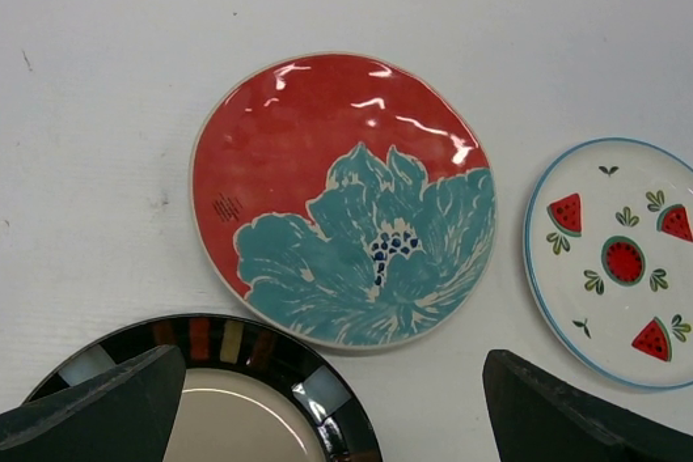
left or right: the watermelon plate at (633, 259) position relative to gripper in the image? -> Right.
To open up space between the gripper and the floral plate at (332, 200), which way should the gripper move sideways? -> Right.
